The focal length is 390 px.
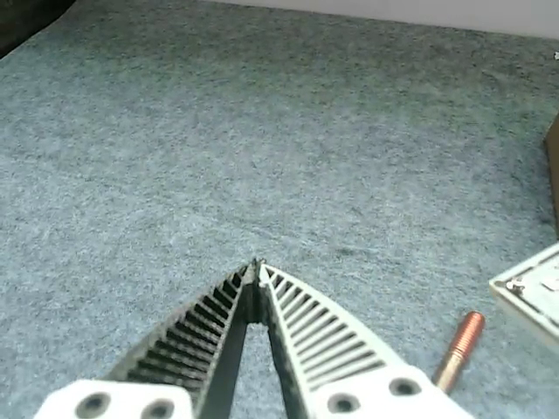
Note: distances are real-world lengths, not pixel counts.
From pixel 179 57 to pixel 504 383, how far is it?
1.256ft

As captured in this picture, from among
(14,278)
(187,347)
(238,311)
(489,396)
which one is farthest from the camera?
(14,278)

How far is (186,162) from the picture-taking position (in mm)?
304

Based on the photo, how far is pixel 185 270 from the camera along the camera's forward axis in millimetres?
243

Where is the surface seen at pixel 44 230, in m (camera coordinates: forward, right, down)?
(0.270, -0.160, 0.014)

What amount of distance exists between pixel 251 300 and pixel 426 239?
0.159 metres

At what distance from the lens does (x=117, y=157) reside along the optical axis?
312 millimetres

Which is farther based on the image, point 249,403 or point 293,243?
point 293,243

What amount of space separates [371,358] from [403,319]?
0.139m

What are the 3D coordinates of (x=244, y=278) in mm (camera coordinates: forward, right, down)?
(122, -11, 21)

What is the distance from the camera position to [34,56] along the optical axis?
42.3 cm

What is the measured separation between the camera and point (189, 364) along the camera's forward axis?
3.40 inches

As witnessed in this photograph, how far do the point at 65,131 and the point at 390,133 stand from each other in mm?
271

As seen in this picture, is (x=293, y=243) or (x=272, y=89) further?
(x=272, y=89)

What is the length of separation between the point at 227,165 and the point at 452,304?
180 millimetres

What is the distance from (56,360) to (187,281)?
0.079 metres

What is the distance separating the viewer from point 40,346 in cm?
21.8

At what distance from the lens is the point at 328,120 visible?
32.4 centimetres

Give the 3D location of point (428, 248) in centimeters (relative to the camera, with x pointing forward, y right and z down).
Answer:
(24.1, 9.1, 2.3)

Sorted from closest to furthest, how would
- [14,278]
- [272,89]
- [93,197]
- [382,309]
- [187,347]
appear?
[187,347] < [382,309] < [14,278] < [93,197] < [272,89]

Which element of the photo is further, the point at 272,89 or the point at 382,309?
the point at 272,89

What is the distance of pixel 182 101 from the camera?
13.92 inches

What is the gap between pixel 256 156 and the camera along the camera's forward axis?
0.303 m
